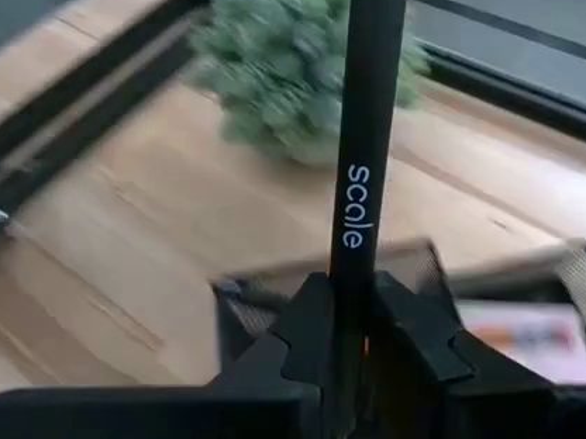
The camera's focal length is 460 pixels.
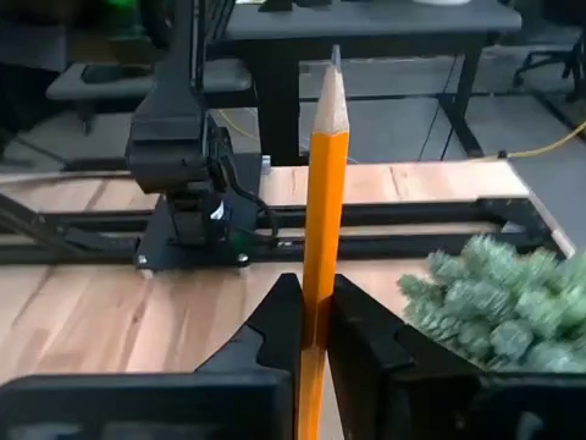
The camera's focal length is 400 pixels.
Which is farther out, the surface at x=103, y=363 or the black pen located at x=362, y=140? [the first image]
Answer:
The surface at x=103, y=363
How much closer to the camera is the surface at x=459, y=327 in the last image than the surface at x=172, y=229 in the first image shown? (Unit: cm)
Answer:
10.5 cm
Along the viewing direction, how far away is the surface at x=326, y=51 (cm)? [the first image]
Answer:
Approx. 25.1 cm
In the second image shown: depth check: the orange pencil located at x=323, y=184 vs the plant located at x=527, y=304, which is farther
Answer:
The plant
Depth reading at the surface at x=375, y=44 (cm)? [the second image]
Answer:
Approx. 64.1 cm
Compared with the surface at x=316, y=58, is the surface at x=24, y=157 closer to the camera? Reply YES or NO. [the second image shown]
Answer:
NO
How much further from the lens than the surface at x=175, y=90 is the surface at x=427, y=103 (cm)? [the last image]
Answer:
Approx. 224.9 cm
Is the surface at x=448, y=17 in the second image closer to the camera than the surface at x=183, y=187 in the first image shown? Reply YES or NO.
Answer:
NO
